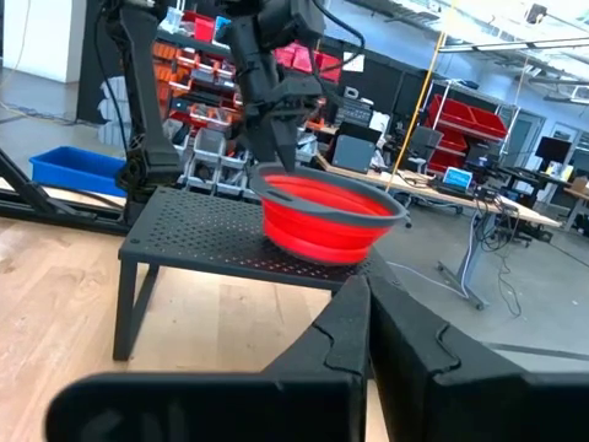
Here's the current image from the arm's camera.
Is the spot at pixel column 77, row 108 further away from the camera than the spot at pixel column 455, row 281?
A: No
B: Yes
B
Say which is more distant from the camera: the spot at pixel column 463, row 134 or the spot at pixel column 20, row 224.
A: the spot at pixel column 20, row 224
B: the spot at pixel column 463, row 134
B
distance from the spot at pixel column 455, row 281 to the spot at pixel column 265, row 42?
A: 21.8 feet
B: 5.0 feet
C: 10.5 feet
C
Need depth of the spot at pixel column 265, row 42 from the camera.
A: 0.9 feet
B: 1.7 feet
B
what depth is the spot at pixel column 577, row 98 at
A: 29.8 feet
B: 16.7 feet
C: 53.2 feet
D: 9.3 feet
B
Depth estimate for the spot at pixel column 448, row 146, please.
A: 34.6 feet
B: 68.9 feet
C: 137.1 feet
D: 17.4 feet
D
